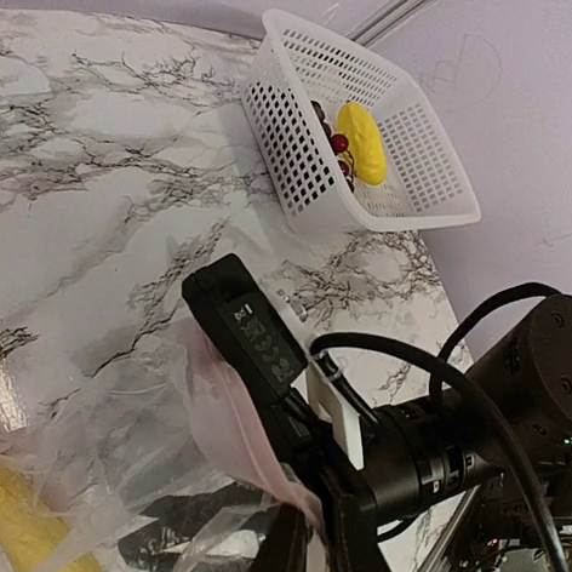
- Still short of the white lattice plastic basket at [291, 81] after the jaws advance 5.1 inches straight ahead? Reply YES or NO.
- YES
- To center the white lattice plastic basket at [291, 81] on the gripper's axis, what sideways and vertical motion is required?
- 2.4 centimetres to the left and 12.5 centimetres up
